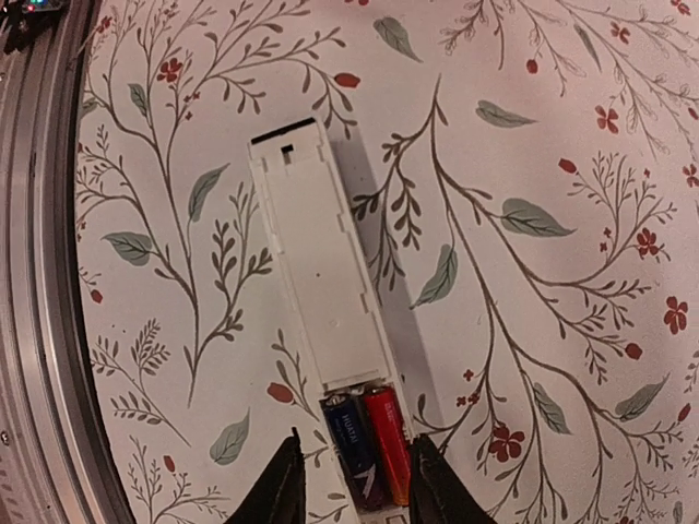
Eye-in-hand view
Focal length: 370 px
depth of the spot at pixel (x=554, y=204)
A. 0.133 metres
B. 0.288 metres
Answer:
A
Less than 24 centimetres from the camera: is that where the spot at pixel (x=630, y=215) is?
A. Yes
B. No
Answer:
A
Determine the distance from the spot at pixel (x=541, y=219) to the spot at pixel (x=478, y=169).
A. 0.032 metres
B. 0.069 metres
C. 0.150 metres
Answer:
A
